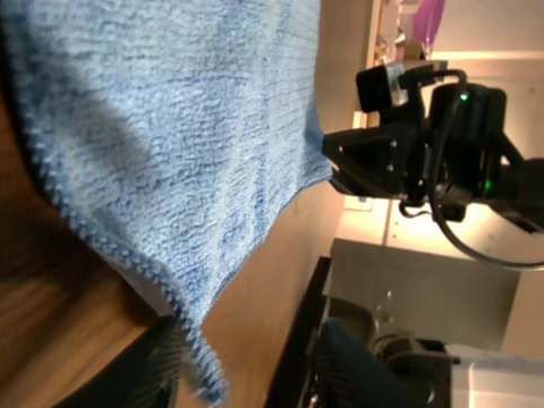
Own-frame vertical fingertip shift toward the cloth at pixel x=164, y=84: up
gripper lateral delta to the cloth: left: 0.024 meters
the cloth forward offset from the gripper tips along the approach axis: 0.047 meters
